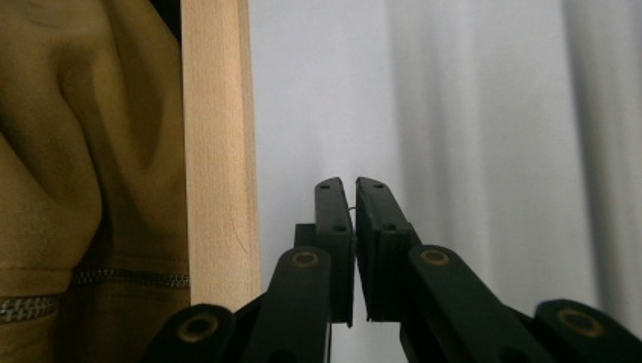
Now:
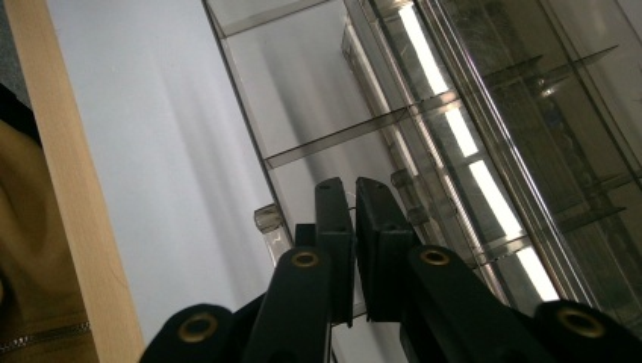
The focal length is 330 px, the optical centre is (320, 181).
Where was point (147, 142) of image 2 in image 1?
[332, 55]
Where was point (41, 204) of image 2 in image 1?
[159, 104]
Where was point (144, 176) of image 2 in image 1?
[316, 104]
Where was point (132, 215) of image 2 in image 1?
[285, 158]
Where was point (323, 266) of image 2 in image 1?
on the gripper
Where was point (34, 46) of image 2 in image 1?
out of view
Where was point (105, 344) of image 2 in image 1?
hidden
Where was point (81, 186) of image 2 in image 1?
[216, 94]
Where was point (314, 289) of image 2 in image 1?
on the gripper
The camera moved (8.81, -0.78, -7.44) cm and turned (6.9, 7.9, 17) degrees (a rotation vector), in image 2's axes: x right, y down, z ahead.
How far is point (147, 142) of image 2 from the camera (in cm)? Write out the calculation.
Same point in image 1: (332, 55)
Lens distortion: small
Without the rotation = (332, 55) rotated by (-6.9, -7.9, -17) degrees = (257, 106)
Parallax in x = 257 - 147 = 110 px
Pixels from centre = 257 - 320 = -63 px
Depth = (focal length * move right - pixels from centre * move ahead) / parallax = (330 * 8.81 - (-63) * (-7.44)) / 110 = (2907.3 - 468.72) / 110 = 2438.58 / 110 = 22.2 cm
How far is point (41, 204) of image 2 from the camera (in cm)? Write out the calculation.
Same point in image 1: (159, 104)
Lens distortion: small
Without the rotation = (159, 104) rotated by (-6.9, -7.9, -17) degrees = (90, 200)
Parallax in x = 90 - 41 = 49 px
Pixels from centre = 90 - 320 = -230 px
Depth = (focal length * move right - pixels from centre * move ahead) / parallax = (330 * 8.81 - (-230) * (-7.44)) / 49 = (2907.3 - 1711.2) / 49 = 1196.1 / 49 = 24.4 cm
